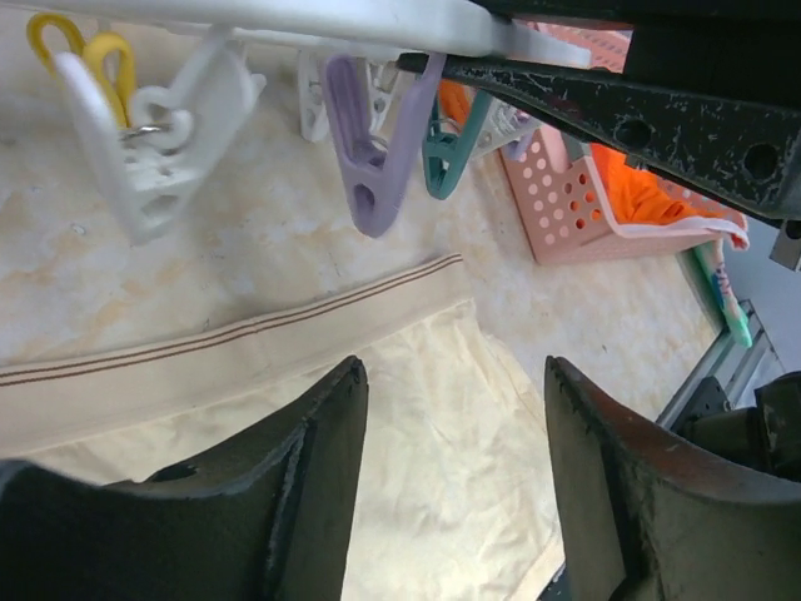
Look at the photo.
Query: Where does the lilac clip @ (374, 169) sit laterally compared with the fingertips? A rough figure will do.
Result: left 26 millimetres
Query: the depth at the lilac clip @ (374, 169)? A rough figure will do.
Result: 173 millimetres
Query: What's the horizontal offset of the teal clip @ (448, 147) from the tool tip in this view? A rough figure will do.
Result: left 3 millimetres
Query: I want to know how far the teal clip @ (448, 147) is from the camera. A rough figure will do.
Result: 198 millimetres
